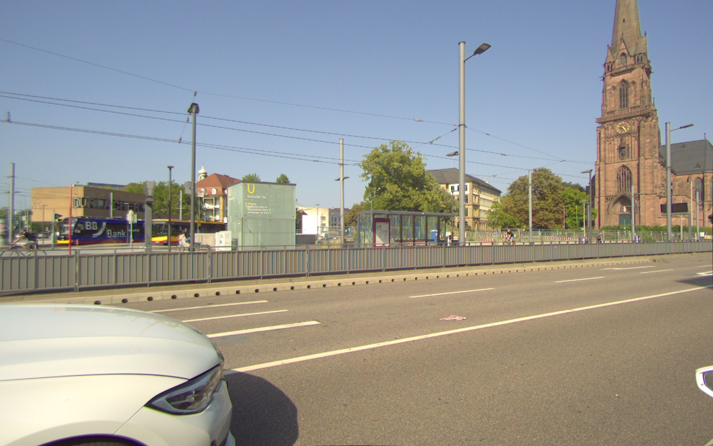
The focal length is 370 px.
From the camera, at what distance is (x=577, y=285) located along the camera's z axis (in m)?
9.95

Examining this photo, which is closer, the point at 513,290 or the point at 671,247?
the point at 513,290

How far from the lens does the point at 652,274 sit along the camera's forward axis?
42.2ft

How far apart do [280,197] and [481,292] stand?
15836mm

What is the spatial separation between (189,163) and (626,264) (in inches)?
744

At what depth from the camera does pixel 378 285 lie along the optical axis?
1018 centimetres

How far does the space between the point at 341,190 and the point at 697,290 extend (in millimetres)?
18057

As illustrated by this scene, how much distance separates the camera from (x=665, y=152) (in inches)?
999

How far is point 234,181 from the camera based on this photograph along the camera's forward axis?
830 inches

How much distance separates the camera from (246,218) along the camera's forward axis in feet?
69.2

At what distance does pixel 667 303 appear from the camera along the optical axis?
24.5ft

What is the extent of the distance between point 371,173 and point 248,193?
5746cm

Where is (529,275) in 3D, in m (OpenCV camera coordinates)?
(5.84, 1.65, 12.53)

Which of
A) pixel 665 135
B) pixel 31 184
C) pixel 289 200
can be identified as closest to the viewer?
pixel 289 200

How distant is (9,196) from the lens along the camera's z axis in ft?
103

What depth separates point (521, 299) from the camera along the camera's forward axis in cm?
779

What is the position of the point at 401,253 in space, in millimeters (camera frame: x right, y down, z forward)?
(1530, 960, 13256)

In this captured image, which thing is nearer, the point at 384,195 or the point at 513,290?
the point at 513,290

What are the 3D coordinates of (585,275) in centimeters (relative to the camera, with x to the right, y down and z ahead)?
(776, 165, 1256)

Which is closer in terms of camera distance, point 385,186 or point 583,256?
point 583,256

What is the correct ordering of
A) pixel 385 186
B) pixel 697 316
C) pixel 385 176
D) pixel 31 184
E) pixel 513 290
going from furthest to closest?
pixel 385 176 > pixel 385 186 > pixel 31 184 > pixel 513 290 > pixel 697 316

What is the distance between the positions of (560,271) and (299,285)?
10.2 m

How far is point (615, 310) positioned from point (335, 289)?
6.15m
